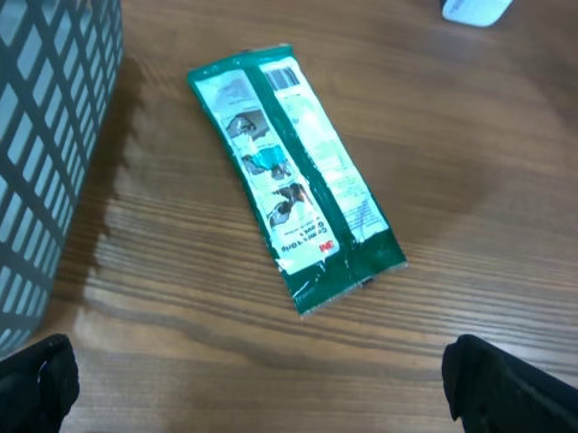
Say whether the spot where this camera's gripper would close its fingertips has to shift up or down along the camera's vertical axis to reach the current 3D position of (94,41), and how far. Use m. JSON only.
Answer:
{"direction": "up", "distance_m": 0.173}

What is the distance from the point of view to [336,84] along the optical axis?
49.3cm

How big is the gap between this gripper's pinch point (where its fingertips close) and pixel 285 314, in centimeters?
29.0

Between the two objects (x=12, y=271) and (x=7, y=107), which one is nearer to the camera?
(x=7, y=107)

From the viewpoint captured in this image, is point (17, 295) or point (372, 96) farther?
point (372, 96)

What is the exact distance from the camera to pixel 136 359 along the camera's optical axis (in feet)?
1.099

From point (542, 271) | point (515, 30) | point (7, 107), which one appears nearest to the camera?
point (7, 107)

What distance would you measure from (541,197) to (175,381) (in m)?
0.479

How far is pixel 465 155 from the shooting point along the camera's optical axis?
500 mm

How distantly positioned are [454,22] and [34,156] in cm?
59.0

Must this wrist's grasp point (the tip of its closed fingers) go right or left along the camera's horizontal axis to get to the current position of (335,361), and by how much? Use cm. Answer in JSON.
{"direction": "right", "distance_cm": 5.0}

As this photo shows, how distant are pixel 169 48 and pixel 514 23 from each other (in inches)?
20.62

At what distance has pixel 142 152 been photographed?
0.403m

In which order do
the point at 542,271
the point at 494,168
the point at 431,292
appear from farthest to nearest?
the point at 494,168
the point at 542,271
the point at 431,292

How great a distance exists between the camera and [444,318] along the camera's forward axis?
415 mm

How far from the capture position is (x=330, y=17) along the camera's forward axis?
533 mm

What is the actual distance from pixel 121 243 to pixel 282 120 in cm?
21.5

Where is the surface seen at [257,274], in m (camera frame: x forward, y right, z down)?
(0.386, -0.032, 0.058)

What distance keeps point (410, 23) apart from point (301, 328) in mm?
455

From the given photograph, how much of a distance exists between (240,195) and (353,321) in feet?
0.565

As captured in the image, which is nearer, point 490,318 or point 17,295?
point 17,295

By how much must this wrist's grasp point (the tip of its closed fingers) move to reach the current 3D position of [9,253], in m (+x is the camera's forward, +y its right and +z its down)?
(0.133, -0.165, -0.012)

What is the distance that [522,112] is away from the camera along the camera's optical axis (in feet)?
1.810

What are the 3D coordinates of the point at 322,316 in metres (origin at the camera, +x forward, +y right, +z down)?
(0.386, 0.032, 0.099)

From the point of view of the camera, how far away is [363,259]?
38.5 cm

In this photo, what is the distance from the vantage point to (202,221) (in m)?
0.391

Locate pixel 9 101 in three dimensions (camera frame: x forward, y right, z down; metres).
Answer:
(0.189, -0.142, -0.058)
